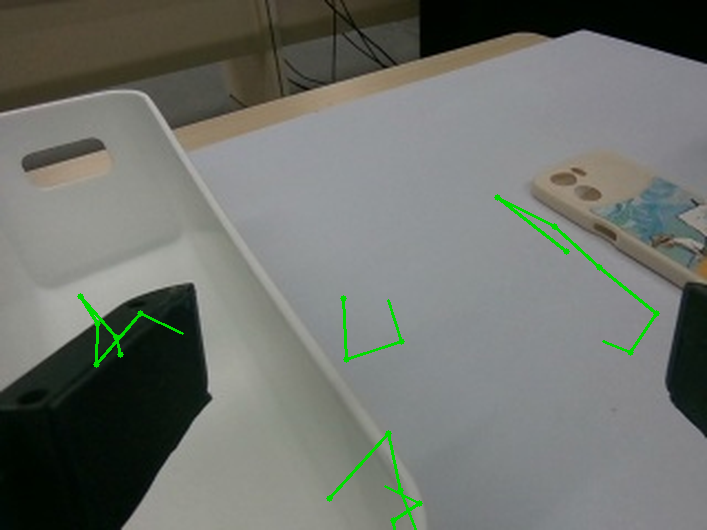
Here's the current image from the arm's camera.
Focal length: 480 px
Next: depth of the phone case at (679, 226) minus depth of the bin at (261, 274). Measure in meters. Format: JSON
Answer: {"estimate_m": 0.13}
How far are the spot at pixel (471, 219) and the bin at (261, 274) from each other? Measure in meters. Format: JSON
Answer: {"estimate_m": 0.20}
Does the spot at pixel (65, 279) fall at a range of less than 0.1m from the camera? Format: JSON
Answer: {"estimate": false}
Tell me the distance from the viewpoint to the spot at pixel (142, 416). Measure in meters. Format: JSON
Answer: {"estimate_m": 0.07}
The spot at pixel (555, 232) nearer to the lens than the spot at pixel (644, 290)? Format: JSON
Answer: {"estimate": false}
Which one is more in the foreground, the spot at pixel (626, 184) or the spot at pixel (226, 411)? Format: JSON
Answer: {"estimate": "spot at pixel (226, 411)"}
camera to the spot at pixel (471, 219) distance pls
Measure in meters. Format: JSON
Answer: {"estimate_m": 0.32}
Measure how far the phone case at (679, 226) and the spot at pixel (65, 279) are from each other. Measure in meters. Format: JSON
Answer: {"estimate_m": 0.37}
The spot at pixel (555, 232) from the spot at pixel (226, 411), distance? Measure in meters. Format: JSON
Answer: {"estimate_m": 0.22}
